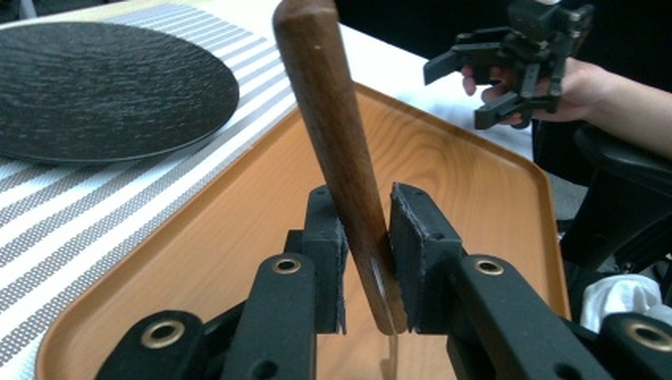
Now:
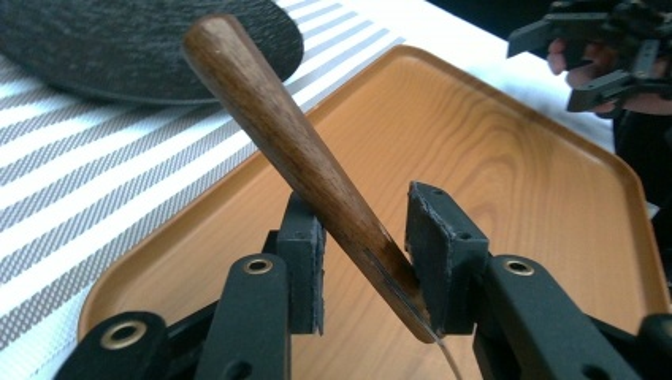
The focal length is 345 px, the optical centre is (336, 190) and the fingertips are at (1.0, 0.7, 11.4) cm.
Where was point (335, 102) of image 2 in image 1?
[268, 142]
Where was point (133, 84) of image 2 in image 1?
[81, 146]
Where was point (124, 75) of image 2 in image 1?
[71, 138]
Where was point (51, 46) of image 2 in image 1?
[2, 119]
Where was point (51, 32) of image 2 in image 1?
[1, 106]
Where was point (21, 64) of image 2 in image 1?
out of view
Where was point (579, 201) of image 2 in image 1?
[496, 205]
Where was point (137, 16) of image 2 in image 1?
[83, 80]
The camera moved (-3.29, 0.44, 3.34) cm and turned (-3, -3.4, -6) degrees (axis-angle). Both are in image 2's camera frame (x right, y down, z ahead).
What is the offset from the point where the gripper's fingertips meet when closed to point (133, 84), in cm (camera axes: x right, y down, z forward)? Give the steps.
Match in image 1: (81, 146)
Lens distortion: small
Without the rotation = (81, 146) rotated by (3, 3.4, 6) degrees = (116, 105)
Shift in y = 105 - 84 = 21 px
Pixels from centre = 105 - 190 = -85 px
Depth = (focal length * move down - pixels from centre * move ahead) / shift = (345 * 0.44 - (-85) * 3.34) / 21 = (151.8 - (-283.9)) / 21 = 435.7 / 21 = 20.7 cm
Right of the camera = (x - centre x) * depth / focal length = (133 - 336) * 20.7 / 345 = -12.2 cm
Down from the camera = (y - centre y) * depth / focal length = (84 - 190) * 20.7 / 345 = -6.4 cm
From the fingertips = (right, down, depth) - fingertips = (-12.2, -6.4, 20.7) - (1.0, 0.7, 11.4) = (-13.2, -7.1, 9.3) cm
Would the fingertips close on that exact spot? no
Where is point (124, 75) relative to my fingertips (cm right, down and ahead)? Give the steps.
Match in image 1: (71, 138)
Lens distortion: small
Without the rotation = (71, 138) rotated by (3, 3.4, 6) degrees = (107, 96)
Shift in y = 96 - 75 = 21 px
Pixels from centre = 96 - 190 = -94 px
Depth = (focal length * move down - pixels from centre * move ahead) / shift = (345 * 0.44 - (-94) * 3.34) / 21 = (151.8 - (-313.96)) / 21 = 465.76 / 21 = 22.2 cm
Right of the camera ~ -13.8 cm
Down from the camera ~ -7.5 cm
From the fingertips = (right, down, depth) - fingertips = (-13.8, -7.5, 22.2) - (1.0, 0.7, 11.4) = (-14.8, -8.2, 10.8) cm
Would the fingertips close on that exact spot? no
